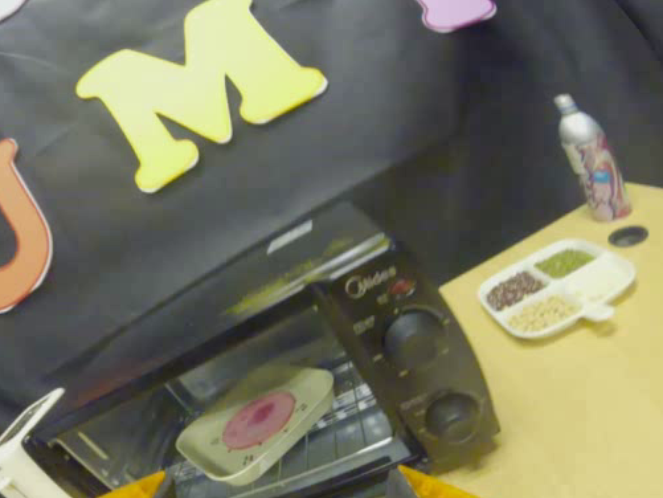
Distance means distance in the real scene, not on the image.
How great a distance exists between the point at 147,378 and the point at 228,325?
0.072 meters

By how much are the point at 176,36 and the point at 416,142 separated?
1.426 ft

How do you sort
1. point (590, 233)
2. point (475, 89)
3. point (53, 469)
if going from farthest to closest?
point (475, 89) > point (590, 233) > point (53, 469)

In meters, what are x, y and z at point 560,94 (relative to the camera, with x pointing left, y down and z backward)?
(-0.412, -0.325, -0.637)

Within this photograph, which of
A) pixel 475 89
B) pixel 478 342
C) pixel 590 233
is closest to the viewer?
pixel 478 342

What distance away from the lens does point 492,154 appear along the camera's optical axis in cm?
66.1

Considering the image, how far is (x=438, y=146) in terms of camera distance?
65.3 centimetres

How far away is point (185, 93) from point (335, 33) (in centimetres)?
26.0

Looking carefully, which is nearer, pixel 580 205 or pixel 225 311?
pixel 225 311

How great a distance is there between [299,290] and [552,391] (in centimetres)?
24.0

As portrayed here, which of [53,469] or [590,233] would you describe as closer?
[53,469]

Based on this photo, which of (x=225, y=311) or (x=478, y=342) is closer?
(x=225, y=311)

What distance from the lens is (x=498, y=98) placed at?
0.639 meters

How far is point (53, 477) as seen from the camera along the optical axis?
24.3cm

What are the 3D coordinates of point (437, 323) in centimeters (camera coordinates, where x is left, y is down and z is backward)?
(-6.3, 4.8, -24.1)

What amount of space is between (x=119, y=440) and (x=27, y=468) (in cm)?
20.8

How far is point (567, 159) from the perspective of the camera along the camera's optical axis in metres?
0.666

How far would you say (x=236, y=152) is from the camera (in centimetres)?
64.0

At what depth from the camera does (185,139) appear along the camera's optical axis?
2.062ft

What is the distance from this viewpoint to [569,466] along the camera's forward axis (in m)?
0.224

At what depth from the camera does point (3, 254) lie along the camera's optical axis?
0.611 metres

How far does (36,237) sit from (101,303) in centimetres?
18.4

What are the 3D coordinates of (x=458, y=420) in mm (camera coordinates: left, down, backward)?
(-85, 119, -244)
